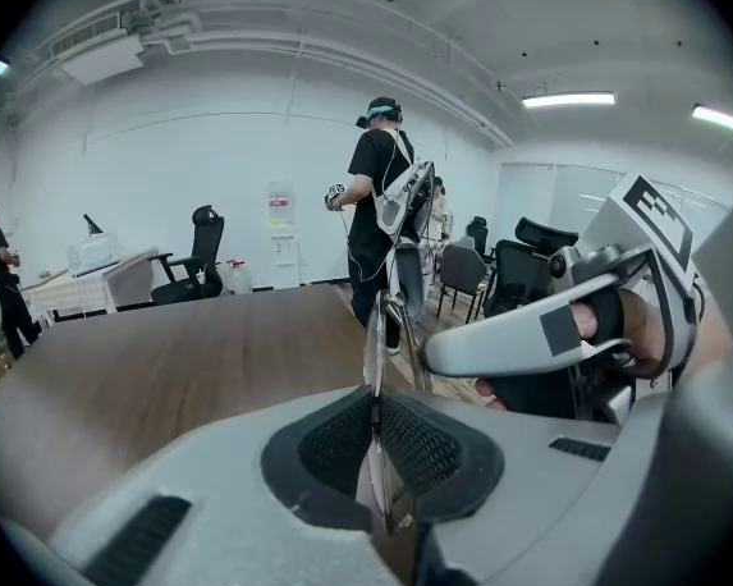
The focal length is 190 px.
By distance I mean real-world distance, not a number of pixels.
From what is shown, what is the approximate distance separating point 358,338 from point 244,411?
0.266 metres

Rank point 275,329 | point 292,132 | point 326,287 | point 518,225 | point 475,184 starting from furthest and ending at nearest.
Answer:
point 475,184 > point 292,132 > point 518,225 > point 326,287 > point 275,329

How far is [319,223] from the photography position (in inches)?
84.98

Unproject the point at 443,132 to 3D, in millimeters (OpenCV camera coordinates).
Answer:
(1199, -2547, 2404)

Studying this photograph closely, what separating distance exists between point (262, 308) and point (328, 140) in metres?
2.257

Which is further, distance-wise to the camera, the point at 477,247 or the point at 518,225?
the point at 477,247

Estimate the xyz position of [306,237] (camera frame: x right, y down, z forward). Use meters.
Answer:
(-0.697, -0.644, 2.147)

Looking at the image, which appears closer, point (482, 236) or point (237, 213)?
point (237, 213)

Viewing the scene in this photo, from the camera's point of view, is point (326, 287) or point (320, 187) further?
point (320, 187)

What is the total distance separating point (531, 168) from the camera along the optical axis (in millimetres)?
2406

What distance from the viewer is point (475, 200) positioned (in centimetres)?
304.1

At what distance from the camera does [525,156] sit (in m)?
2.428

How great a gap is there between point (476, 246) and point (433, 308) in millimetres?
1902

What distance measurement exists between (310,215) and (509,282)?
2031mm

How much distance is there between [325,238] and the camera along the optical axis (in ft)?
7.391

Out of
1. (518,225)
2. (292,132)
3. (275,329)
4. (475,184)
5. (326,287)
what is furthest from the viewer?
(475,184)

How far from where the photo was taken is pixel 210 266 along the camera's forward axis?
1.359 m

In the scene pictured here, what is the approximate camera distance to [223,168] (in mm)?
1501

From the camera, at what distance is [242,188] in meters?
1.665

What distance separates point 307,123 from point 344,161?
2.028 feet

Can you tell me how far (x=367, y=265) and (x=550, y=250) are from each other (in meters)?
0.959

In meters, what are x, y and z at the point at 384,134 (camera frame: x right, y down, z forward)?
(0.084, -0.785, 0.799)

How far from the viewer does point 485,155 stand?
2879 mm
